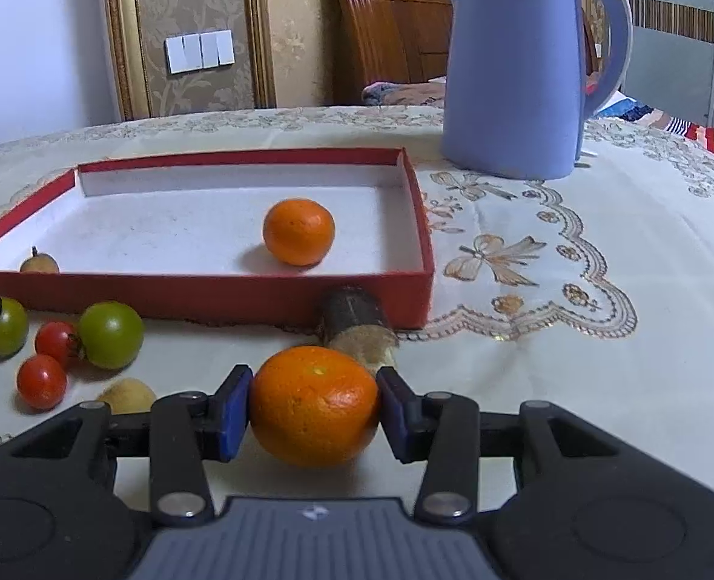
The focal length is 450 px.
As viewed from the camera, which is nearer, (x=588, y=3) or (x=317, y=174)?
(x=317, y=174)

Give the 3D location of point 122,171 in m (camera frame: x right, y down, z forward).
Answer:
(-0.221, -0.112, 0.376)

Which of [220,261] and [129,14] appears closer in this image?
[220,261]

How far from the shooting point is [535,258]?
0.931 ft

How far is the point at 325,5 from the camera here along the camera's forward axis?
1151mm

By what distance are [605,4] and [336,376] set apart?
0.472 metres

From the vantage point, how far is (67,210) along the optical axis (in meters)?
0.361

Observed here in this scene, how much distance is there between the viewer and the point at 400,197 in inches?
14.01

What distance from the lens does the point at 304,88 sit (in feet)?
4.025

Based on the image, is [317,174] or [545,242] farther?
[317,174]

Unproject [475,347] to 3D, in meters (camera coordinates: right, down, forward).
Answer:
(0.059, 0.028, 0.217)

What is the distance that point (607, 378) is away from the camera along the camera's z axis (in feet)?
0.628

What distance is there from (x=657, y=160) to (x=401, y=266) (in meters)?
0.459

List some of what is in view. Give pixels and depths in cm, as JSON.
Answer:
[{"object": "blue kettle", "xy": [515, 63], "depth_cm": 36.7}, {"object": "cream cloth", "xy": [599, 275], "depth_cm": 26.7}, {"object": "longan", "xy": [127, 395], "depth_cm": 16.0}]

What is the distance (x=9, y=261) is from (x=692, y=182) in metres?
0.714

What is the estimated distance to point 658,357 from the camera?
201mm

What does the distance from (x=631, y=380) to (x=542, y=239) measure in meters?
0.142

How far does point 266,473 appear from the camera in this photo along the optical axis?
0.518 ft
